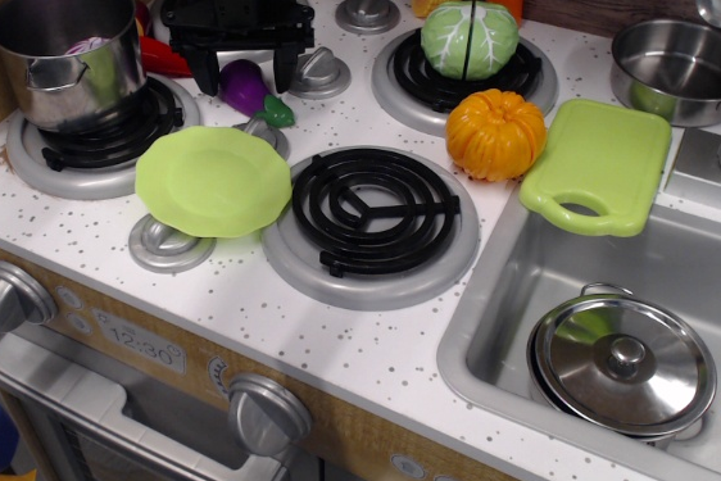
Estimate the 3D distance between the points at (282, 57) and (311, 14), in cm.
3.6
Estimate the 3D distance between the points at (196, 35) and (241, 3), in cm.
4.8
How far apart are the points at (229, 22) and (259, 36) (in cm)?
3.1
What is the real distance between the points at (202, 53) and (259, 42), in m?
0.041
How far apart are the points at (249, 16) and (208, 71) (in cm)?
5.8
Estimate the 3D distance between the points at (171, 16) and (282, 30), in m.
0.076
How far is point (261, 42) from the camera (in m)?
0.543
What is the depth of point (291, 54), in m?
0.540
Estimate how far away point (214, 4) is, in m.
0.505
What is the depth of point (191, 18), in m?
0.527
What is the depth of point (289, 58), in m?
0.543
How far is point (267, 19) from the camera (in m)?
0.525
